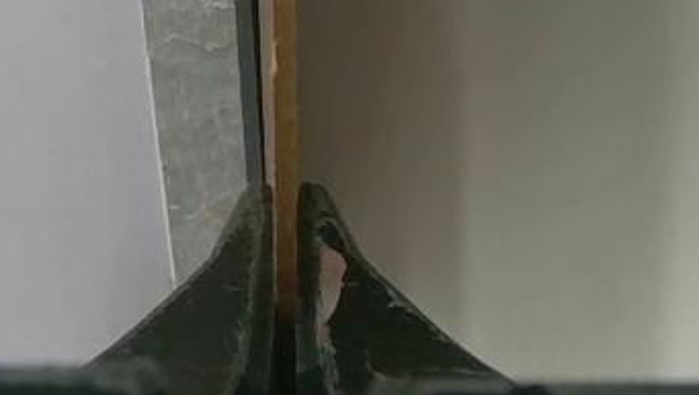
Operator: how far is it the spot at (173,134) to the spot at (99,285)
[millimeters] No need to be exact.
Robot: 165 mm.
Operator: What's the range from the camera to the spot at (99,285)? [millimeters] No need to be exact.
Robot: 626 mm.
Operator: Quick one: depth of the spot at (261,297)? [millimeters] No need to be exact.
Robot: 98 mm.
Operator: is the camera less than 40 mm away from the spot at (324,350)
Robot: Nope.
